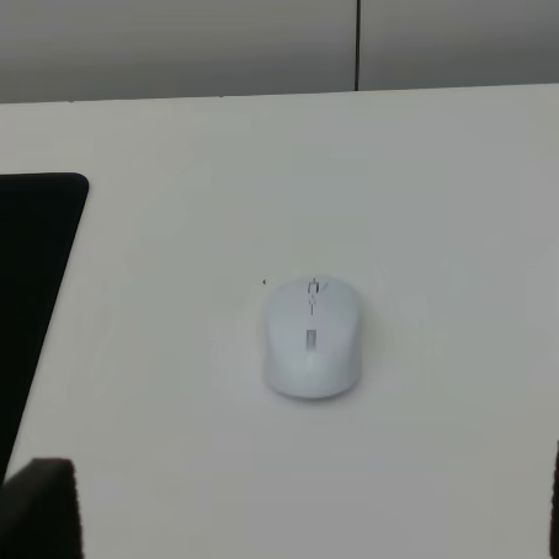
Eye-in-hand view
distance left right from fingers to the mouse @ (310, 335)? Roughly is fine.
right 18 mm

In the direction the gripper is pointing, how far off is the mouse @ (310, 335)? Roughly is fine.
315 mm

